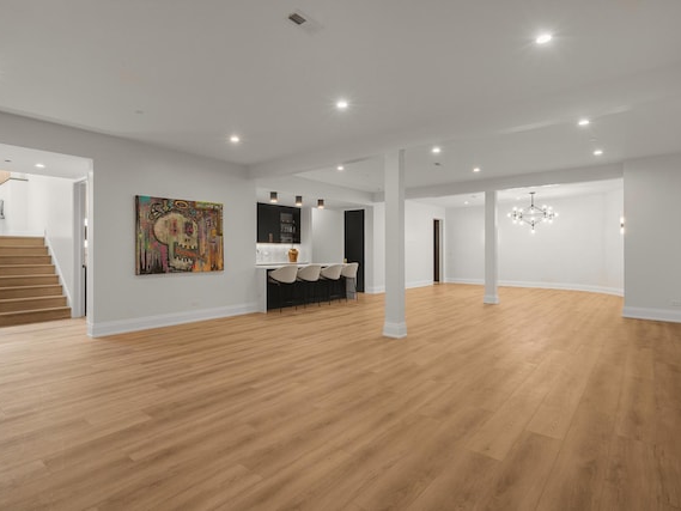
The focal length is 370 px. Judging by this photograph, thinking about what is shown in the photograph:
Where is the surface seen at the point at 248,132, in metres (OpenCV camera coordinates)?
(-1.33, -1.77, 5.32)

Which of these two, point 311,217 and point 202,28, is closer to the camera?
point 202,28

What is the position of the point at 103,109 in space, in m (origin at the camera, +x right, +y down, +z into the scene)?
(-2.85, -1.75, 4.40)

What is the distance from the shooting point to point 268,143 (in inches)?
231

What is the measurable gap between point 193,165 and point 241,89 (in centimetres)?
299

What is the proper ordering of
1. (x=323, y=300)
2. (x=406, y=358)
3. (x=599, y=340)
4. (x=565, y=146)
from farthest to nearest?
(x=323, y=300) > (x=565, y=146) > (x=599, y=340) > (x=406, y=358)

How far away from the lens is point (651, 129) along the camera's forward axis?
5.31 meters

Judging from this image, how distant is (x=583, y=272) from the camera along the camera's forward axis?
1131cm

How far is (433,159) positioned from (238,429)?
5697 mm

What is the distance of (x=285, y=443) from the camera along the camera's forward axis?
2325mm

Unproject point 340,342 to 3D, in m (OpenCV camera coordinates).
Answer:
(-0.01, 1.16, 4.94)

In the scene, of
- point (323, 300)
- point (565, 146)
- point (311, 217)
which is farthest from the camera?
point (311, 217)

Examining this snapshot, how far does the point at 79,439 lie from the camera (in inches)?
92.7

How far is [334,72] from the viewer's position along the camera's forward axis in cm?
357

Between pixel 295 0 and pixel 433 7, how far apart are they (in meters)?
0.96

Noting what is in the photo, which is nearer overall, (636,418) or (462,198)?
(636,418)

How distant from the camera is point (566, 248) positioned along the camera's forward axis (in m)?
11.7

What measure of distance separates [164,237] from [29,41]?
343 centimetres

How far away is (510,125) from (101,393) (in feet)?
16.4

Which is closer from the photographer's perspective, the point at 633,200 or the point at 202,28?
the point at 202,28

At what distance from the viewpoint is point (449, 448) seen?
2.30 metres

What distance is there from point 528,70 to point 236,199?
5304mm

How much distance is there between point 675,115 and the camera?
475 centimetres
